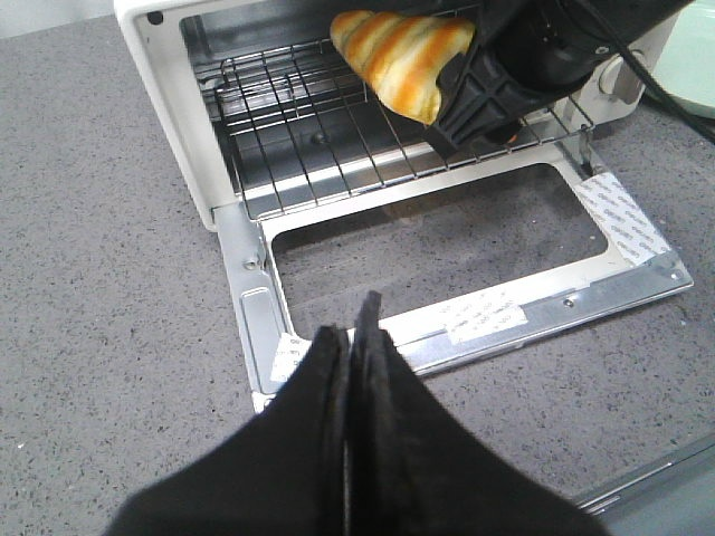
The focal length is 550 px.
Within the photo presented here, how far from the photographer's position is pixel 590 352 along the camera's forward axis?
36.1 centimetres

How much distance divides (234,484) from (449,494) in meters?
0.024

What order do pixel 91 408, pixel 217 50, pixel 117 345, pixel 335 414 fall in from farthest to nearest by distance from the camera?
pixel 217 50 > pixel 117 345 > pixel 91 408 > pixel 335 414

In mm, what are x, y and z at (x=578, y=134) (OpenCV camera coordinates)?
(169, -84, 425)

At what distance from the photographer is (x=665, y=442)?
1.064ft

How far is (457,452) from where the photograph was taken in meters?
0.070

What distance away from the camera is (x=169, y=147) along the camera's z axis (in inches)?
19.60

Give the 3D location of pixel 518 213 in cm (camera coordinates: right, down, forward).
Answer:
(12.7, -2.3, 43.3)

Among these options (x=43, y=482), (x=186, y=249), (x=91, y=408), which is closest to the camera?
(x=43, y=482)

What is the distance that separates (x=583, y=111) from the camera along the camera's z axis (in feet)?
1.400

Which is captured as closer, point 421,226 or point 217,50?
point 421,226

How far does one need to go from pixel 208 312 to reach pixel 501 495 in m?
0.354

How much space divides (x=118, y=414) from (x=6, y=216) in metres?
0.220

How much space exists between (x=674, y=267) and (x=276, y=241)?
27.7 cm

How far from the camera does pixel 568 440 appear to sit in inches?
12.91

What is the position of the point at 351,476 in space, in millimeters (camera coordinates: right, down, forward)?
(-1, 41, 97)

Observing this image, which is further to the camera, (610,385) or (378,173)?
(378,173)

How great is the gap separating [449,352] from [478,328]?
24mm

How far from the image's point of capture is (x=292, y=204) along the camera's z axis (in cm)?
39.5

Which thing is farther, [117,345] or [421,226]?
[421,226]

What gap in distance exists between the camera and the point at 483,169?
41.2 centimetres

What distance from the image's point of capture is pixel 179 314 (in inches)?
15.46

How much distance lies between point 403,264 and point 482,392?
0.359 ft
